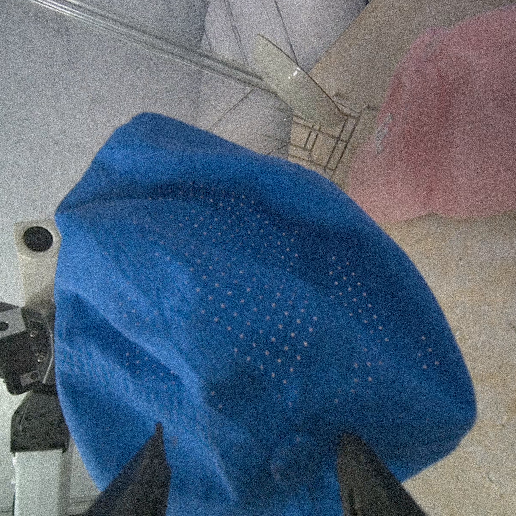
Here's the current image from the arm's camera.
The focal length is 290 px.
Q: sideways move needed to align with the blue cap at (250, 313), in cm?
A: left by 0.2 centimeters
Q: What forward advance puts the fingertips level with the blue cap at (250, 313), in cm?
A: 1.8 centimeters
